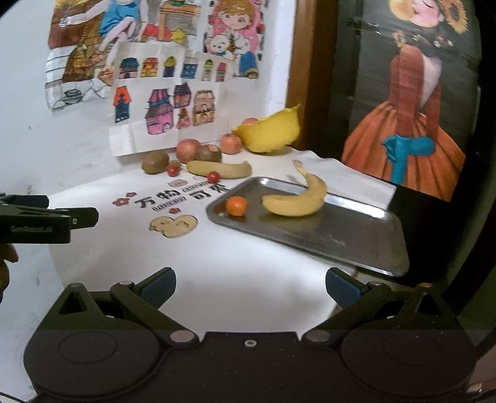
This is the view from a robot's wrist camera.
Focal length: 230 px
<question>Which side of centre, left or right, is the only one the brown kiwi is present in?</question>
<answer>left</answer>
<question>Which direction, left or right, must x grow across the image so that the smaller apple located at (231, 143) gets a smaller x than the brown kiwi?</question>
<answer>left</answer>
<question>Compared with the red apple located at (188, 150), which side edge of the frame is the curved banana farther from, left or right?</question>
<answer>left</answer>
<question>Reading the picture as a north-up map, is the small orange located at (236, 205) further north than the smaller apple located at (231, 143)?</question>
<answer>no</answer>
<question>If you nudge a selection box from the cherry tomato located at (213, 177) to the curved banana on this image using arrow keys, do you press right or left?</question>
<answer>right</answer>
